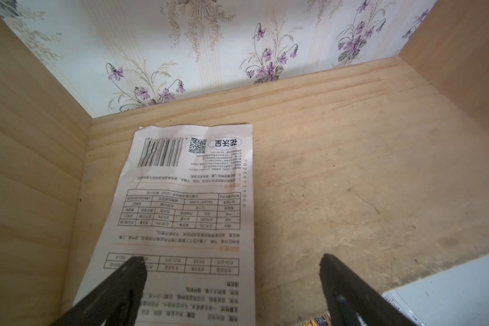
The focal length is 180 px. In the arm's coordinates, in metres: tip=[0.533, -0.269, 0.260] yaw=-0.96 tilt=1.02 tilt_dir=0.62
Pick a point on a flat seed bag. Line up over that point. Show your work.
Flat seed bag: at (190, 197)
Going straight down, the gripper lands at: (233, 267)
Gap right in the image ~ -0.034 m
Gap up in the image ~ 0.045 m
Image right, in the arm's axes = (cos(yaw), sin(yaw)) = (cos(-0.96), sin(-0.96)) = (0.574, -0.819)
Image up, in the arm's axes = (-sin(yaw), cos(yaw)) = (0.819, 0.574)
Move = gap right * image right + gap up * image up = -0.034 * (0.574, -0.819) + 0.045 * (0.819, 0.574) = (0.017, 0.054) m
New position = tip + move = (0.533, -0.269) + (0.017, 0.054) = (0.550, -0.215) m
Length of the move = sqrt(0.017**2 + 0.054**2) = 0.057 m
Lined up before moving (within 0.02 m)? 0.057 >= 0.02, so no
